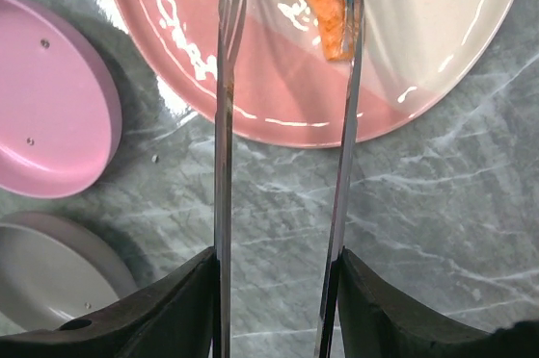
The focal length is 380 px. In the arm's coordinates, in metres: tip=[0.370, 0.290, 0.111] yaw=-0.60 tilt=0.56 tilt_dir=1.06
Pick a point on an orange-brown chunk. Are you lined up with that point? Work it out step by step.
Orange-brown chunk: at (329, 12)
Where the gripper would land: (292, 190)
Gap right in the image ≈ 0.020 m
Gap up in the image ≈ 0.098 m
Image right, in the arm's axes = (cos(yaw), sin(yaw)) = (cos(-0.60), sin(-0.60)) = (0.825, -0.565)
Image up, in the arm's axes = (-sin(yaw), cos(yaw)) = (0.565, 0.825)
Move = gap right × image right + gap up × image up = 0.020 × (0.825, -0.565) + 0.098 × (0.565, 0.825) = (0.072, 0.070) m
Goal = tip + move = (0.370, 0.290) + (0.072, 0.070) = (0.442, 0.360) m
Length of the move = √(0.072² + 0.070²) = 0.100 m
Lined up (within 0.02 m)? 0.100 ≥ 0.02, so no
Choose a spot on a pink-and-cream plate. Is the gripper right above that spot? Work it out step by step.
Pink-and-cream plate: at (430, 28)
Where the gripper would land: (292, 190)
Gap right in the image ≈ 0.073 m
Gap up in the image ≈ 0.092 m
Image right, in the arm's axes = (cos(yaw), sin(yaw)) = (cos(-0.60), sin(-0.60)) = (0.825, -0.565)
Image up, in the arm's axes = (-sin(yaw), cos(yaw)) = (0.565, 0.825)
Move = gap right × image right + gap up × image up = 0.073 × (0.825, -0.565) + 0.092 × (0.565, 0.825) = (0.112, 0.035) m
Goal = tip + move = (0.370, 0.290) + (0.112, 0.035) = (0.482, 0.325) m
Length of the move = √(0.112² + 0.035²) = 0.117 m
Lined up (within 0.02 m)? 0.117 ≥ 0.02, so no
